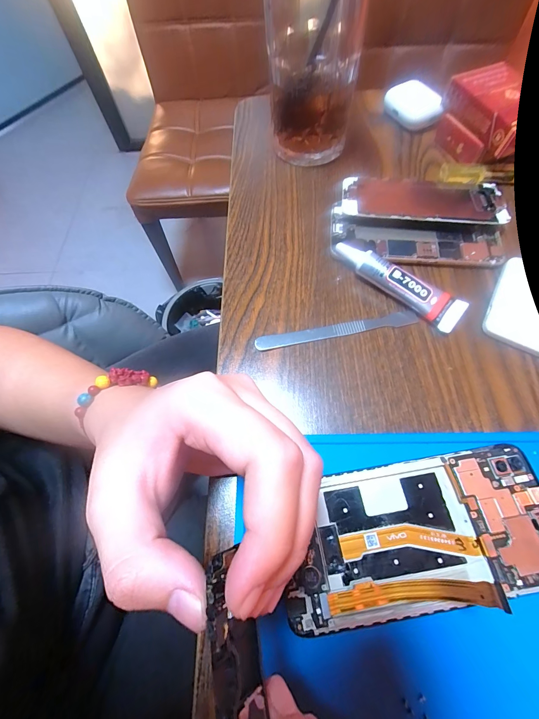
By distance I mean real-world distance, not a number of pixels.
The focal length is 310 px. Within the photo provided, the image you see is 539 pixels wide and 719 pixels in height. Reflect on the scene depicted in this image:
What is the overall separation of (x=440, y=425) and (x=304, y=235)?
0.607 feet

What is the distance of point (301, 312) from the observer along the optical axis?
0.783 ft

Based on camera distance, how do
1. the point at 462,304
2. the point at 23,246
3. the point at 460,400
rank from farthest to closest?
the point at 23,246
the point at 462,304
the point at 460,400

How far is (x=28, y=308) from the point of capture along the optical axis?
483 millimetres

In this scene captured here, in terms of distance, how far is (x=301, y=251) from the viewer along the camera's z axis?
264mm

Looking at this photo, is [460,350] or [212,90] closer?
[460,350]

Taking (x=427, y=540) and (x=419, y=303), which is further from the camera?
(x=419, y=303)

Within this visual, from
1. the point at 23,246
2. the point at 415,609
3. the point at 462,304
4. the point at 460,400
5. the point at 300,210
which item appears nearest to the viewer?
the point at 415,609

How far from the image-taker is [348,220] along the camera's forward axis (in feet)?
0.877

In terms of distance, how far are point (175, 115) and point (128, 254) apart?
0.676 m

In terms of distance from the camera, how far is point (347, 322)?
0.233 meters

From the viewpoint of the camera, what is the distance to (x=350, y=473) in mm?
182

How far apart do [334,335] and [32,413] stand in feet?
0.763

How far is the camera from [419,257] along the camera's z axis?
0.815ft

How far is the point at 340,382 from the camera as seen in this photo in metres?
0.213

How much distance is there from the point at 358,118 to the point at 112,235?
1.415 metres

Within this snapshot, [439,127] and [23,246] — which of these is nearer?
[439,127]

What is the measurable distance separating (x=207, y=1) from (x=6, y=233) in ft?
4.203

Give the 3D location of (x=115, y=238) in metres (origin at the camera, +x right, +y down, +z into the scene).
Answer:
(-0.714, -0.560, 1.433)

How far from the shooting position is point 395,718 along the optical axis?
0.465 feet

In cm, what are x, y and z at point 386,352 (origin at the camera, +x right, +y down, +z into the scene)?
(8.4, -0.5, 22.1)

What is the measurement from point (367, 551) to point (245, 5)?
1.350 m

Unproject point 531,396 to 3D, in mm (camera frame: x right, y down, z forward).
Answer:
(174, 25, 205)
